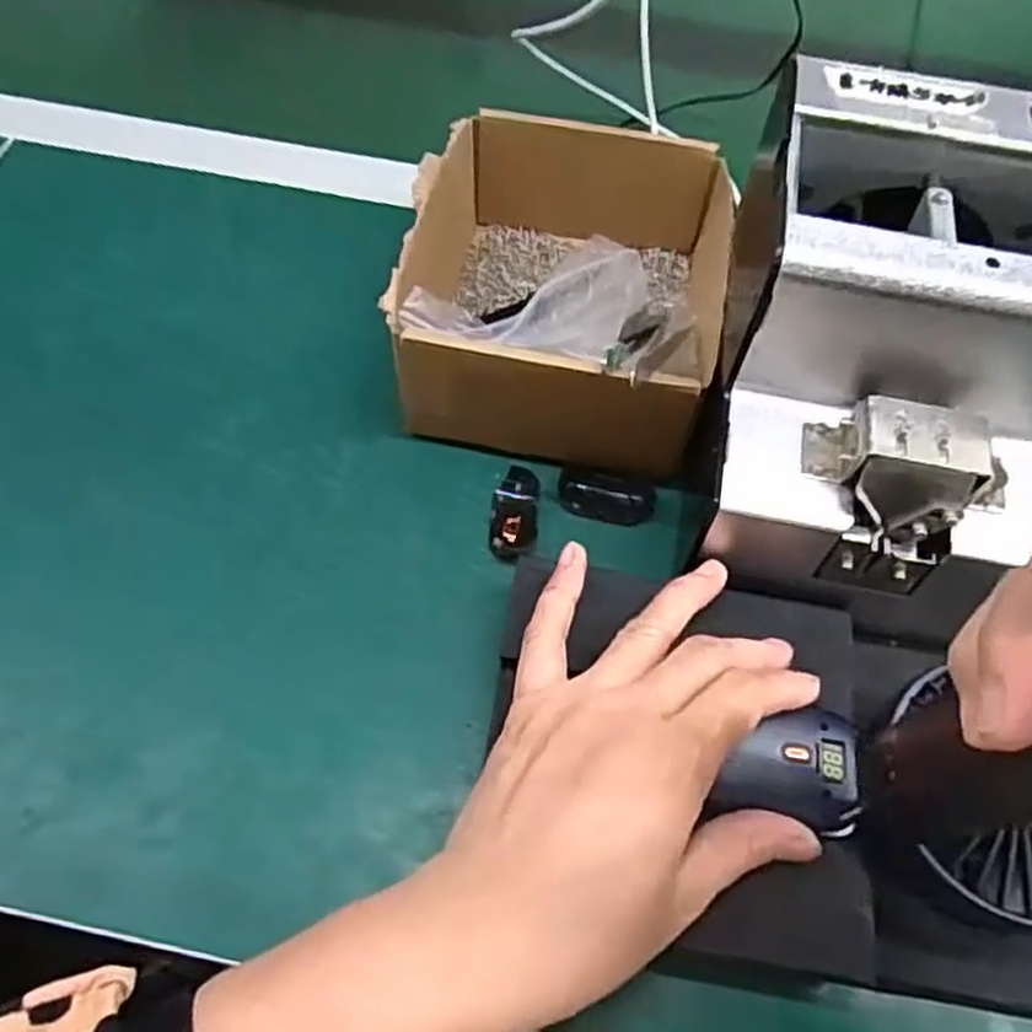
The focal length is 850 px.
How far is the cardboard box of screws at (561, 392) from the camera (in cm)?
43.5
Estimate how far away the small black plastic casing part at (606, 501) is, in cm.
40.3
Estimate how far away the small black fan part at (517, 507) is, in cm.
39.5
